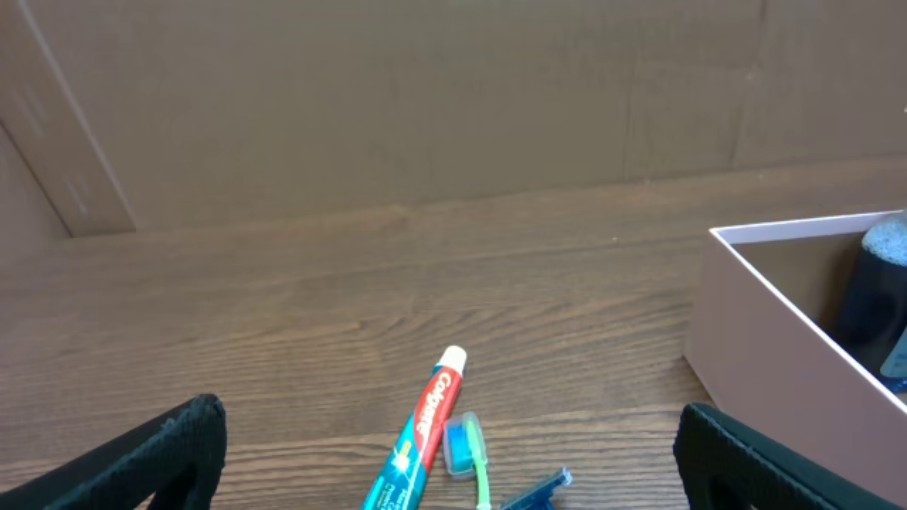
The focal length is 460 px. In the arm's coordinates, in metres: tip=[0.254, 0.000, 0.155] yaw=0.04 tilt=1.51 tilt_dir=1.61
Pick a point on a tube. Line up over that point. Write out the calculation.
Tube: pixel (401, 488)
Going straight down, the gripper lands: below the picture
Offset right in the picture: about -0.042 m
Offset up in the picture: about 0.087 m
Picture right, in the arm's axes = (cos(yaw), sin(yaw)) = (cos(0.04), sin(0.04)) = (0.999, 0.040)
Picture up, in the arm's axes = (-sin(yaw), cos(yaw)) = (-0.040, 0.999)
Move = offset right * picture right + offset up * picture up = -0.042 * (0.999, 0.040) + 0.087 * (-0.040, 0.999) = (-0.045, 0.085) m
Goal = tip + move = (0.254, 0.000) + (-0.045, 0.085) = (0.209, 0.085) m
Distance to move = sqrt((-0.045)^2 + 0.085^2) = 0.096 m
Lined up already (within 0.02 m)? 0.096 >= 0.02, so no
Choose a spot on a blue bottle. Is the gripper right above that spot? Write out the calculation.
Blue bottle: pixel (870, 327)
Going straight down, the gripper lands: below the picture
Offset right in the picture: about 0.239 m
Offset up in the picture: about 0.148 m
Picture right, in the arm's axes = (cos(yaw), sin(yaw)) = (cos(0.04), sin(0.04)) = (0.999, 0.040)
Picture up, in the arm's axes = (-sin(yaw), cos(yaw)) = (-0.040, 0.999)
Move = offset right * picture right + offset up * picture up = 0.239 * (0.999, 0.040) + 0.148 * (-0.040, 0.999) = (0.233, 0.157) m
Goal = tip + move = (0.254, 0.000) + (0.233, 0.157) = (0.487, 0.157) m
Distance to move = sqrt(0.233^2 + 0.157^2) = 0.281 m
Lined up (within 0.02 m)? 0.281 >= 0.02, so no
